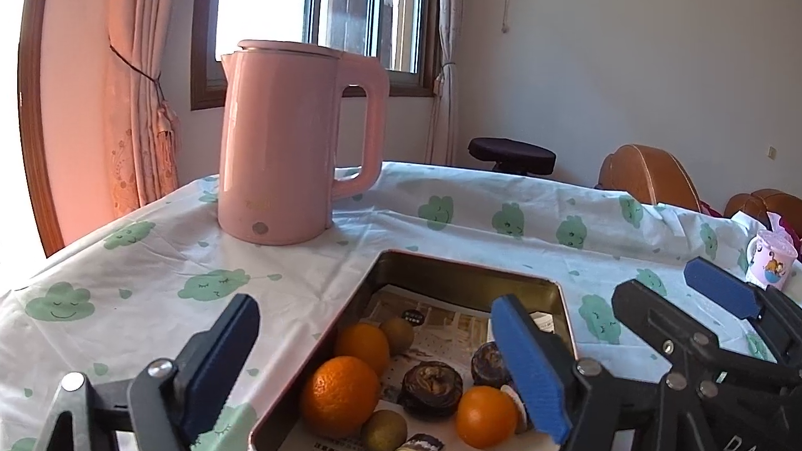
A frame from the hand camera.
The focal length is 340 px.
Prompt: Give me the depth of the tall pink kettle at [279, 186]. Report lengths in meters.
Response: About 0.346 m from the camera.

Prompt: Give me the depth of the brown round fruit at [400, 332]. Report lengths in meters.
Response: About 0.216 m from the camera.

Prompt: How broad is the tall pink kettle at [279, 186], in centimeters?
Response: It's about 18.0 cm across.

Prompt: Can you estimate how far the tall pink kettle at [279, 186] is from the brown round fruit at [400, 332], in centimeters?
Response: 20.3 cm or so.

